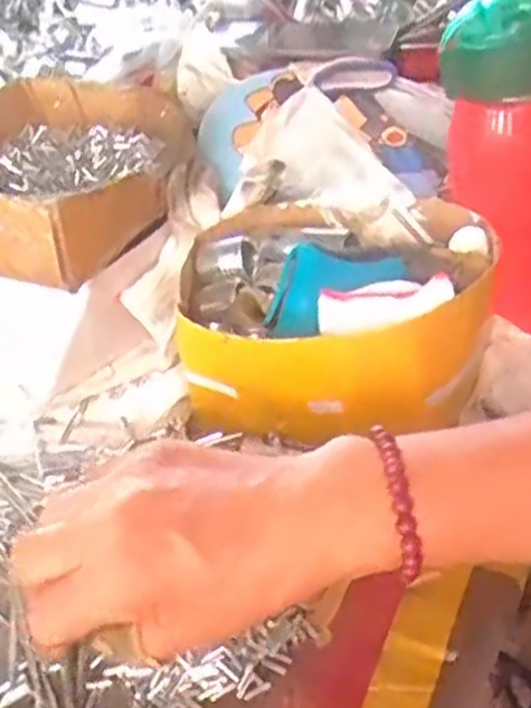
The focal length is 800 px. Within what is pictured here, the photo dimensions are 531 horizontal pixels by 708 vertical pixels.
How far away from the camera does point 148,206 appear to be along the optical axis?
19.78 inches

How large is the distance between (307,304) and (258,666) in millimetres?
187

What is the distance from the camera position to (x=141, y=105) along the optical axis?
0.587 meters

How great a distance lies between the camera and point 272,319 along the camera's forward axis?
1.483 ft

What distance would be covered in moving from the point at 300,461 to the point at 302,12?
62.9cm

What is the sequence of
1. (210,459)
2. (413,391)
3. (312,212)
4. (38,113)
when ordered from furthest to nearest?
(38,113), (312,212), (413,391), (210,459)

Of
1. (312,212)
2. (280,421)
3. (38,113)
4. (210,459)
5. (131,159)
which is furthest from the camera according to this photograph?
(38,113)

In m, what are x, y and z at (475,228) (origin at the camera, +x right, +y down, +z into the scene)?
(0.119, -0.071, 0.454)

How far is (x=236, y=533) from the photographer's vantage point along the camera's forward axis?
314 millimetres

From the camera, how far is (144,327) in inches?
21.76

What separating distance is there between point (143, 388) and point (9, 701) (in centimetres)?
21.9

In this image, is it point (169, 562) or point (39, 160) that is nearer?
point (169, 562)

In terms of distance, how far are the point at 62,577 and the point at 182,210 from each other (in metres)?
0.281

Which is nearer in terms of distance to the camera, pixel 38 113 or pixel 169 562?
pixel 169 562

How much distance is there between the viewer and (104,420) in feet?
1.729

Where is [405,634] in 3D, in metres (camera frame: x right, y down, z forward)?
(0.064, 0.128, 0.364)

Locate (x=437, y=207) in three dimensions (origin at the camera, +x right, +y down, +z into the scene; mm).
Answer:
(103, -88, 483)

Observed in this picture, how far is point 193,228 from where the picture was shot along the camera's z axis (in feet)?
1.744

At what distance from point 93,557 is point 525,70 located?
1.105 ft

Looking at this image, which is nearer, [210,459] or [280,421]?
[210,459]

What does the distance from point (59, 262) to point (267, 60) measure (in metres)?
0.306

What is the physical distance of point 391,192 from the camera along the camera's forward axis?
492 mm

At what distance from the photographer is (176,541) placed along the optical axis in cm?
31.0
